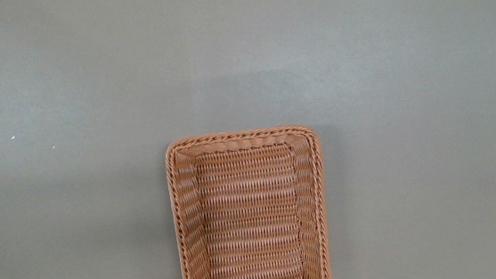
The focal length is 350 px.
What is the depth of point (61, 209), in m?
0.607
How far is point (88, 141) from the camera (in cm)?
59.1
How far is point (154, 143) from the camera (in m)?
0.593
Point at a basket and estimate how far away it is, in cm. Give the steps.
Position in the image: (246, 187)
Edge pixels: (177, 238), (325, 222)
Span in the image = √((325 − 177)² + (238 − 222)²) = 149 px
Actual span ≈ 24.2 cm
Depth = focal length × actual span / span in the image = 350 × 24.2 / 149 = 56.8 cm
